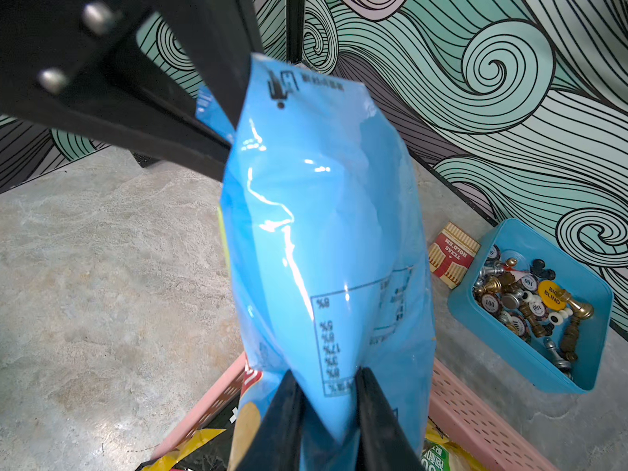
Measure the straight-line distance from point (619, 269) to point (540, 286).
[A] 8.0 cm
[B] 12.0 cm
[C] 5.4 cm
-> [B] 12.0 cm
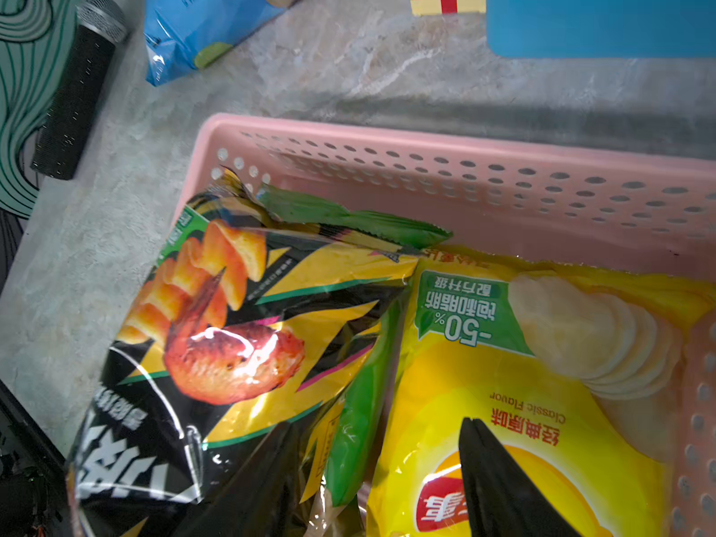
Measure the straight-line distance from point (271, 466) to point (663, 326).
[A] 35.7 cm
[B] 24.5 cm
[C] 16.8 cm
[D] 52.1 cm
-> [C] 16.8 cm
